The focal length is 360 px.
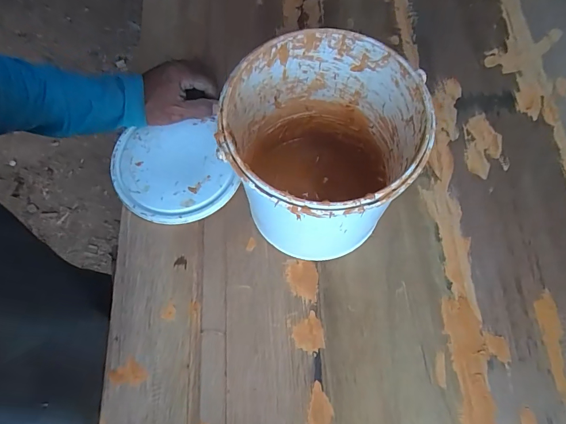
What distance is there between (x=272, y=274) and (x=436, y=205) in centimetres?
23.7

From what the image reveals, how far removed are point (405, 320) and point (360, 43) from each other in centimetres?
31.5

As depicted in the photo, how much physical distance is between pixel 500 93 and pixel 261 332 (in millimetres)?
494

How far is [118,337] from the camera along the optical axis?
1.388 feet

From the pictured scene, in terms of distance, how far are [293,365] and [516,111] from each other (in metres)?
0.480

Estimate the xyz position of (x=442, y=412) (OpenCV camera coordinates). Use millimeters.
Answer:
(178, 224, 388)

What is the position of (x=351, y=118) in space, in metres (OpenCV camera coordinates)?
(0.084, -0.116, 0.434)

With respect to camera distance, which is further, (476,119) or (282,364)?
(476,119)

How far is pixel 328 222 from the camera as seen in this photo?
438 millimetres

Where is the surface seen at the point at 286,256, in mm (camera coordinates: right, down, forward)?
(5, 57, 452)

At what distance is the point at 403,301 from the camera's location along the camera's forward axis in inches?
16.98

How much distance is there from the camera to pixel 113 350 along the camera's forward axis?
0.417 metres

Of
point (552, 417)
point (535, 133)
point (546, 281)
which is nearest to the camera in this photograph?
point (552, 417)

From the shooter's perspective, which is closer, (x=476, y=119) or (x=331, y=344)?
(x=331, y=344)

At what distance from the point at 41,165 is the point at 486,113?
5.205ft

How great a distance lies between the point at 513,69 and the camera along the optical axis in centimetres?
54.3

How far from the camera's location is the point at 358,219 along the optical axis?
434mm

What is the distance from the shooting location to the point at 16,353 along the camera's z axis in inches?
10.35

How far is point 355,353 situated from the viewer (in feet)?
1.361

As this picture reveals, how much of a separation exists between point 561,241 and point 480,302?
0.468 ft

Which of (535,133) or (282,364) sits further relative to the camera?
(535,133)

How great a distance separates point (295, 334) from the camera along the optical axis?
0.421 meters

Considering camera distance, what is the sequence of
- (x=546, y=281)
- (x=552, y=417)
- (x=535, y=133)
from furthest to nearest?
(x=535, y=133)
(x=546, y=281)
(x=552, y=417)
